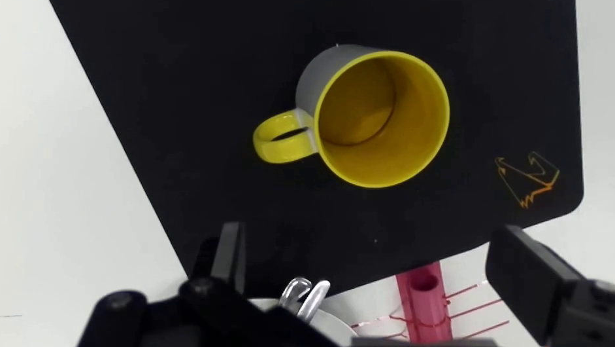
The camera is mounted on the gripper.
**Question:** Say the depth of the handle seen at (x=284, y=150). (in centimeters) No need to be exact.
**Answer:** Estimated at 28 centimeters.

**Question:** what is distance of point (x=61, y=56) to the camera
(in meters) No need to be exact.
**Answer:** About 0.32 meters from the camera.

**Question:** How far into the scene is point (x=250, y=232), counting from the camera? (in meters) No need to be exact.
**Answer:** Depth: 0.39 meters.

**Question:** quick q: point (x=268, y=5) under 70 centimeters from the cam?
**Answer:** yes

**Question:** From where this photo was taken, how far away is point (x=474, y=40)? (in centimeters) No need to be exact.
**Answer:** Maybe 36 centimeters.

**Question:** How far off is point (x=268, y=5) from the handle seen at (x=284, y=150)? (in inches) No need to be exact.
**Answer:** It comes to 5 inches.

